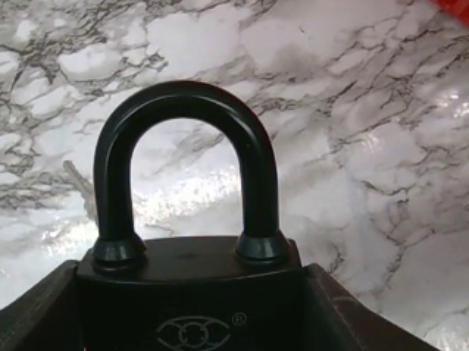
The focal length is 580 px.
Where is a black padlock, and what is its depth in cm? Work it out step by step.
Position in the image: (191, 319)
Edge pixels: (78, 271), (298, 263)
Span in the image = √((298 - 78)² + (271 - 263)²) = 220 px
Physical span ≈ 5.1 cm
Depth = focal length × physical span / span in the image = 580 × 5.1 / 220 = 13.4 cm
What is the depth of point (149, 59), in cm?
35.6
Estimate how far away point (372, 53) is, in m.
0.340
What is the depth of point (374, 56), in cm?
34.0
